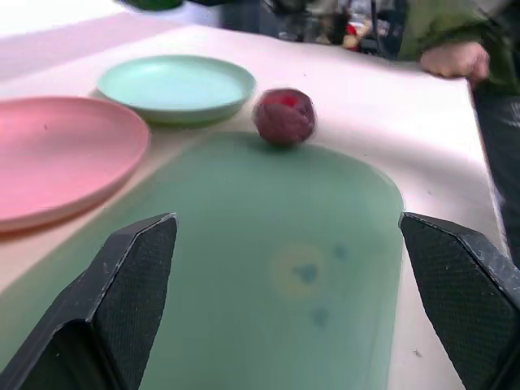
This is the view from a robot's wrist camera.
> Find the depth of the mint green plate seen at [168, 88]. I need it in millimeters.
426 mm, roughly.
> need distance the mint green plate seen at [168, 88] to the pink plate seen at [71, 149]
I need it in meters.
Approximately 0.170 m.
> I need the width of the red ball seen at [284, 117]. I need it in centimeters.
6.0 cm or so.
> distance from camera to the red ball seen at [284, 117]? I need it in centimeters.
29.4 cm, roughly.
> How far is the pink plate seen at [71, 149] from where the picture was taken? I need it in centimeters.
Somewhere near 30.1 cm.
